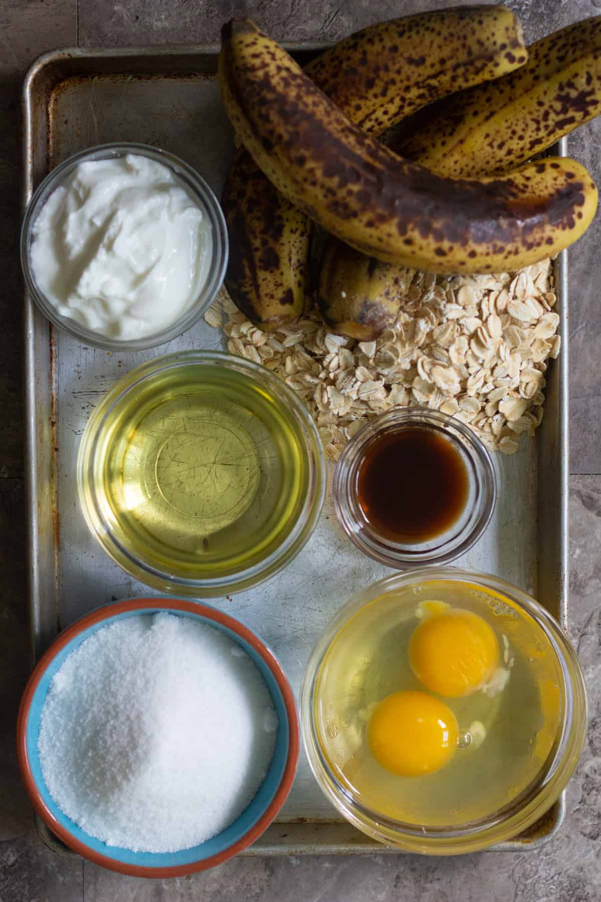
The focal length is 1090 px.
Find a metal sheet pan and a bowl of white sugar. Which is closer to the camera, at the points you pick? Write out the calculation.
Metal sheet pan: at (82, 375), depth ≈ 49.8 cm
Bowl of white sugar: at (158, 736), depth ≈ 45.0 cm
Compare the depths: 45.0 < 49.8
Closer: bowl of white sugar
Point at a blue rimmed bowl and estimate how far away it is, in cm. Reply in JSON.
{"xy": [231, 834], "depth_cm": 47.3}
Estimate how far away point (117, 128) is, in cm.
49.6
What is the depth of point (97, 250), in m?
0.447
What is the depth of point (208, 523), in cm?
49.8
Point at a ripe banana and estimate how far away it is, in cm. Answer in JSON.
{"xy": [372, 103], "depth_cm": 45.0}
